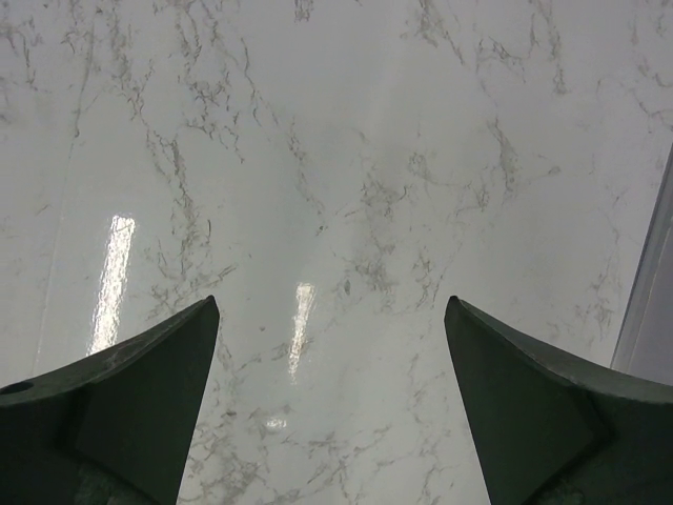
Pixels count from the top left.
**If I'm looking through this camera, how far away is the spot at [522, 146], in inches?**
about 14.5 in

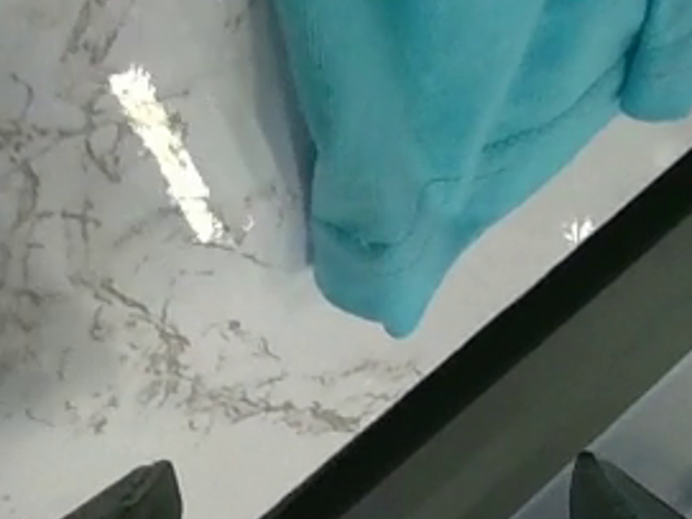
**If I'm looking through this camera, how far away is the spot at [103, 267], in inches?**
about 5.7 in

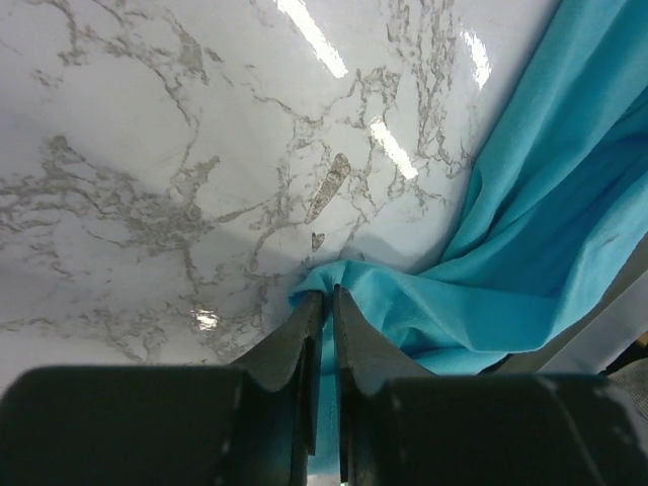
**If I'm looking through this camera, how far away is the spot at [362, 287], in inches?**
about 6.4 in

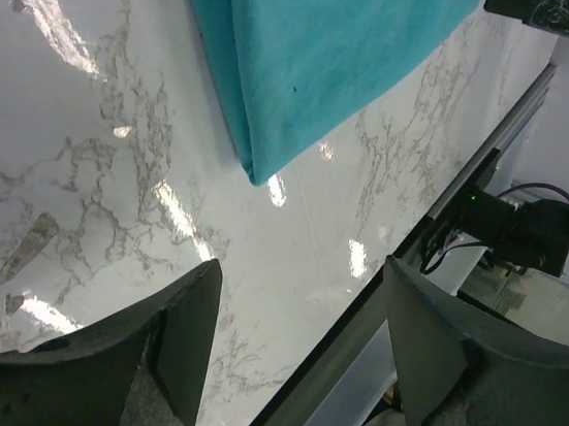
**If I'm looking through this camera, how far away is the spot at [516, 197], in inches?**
about 23.6 in

